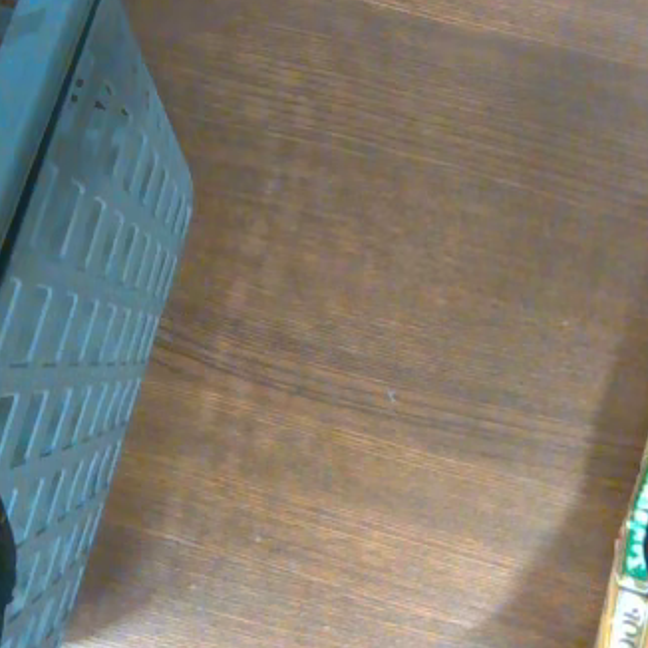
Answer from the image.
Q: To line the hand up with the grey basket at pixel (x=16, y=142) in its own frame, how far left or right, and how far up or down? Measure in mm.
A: left 71 mm, up 40 mm
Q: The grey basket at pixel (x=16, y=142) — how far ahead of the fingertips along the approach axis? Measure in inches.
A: ~2.9 in
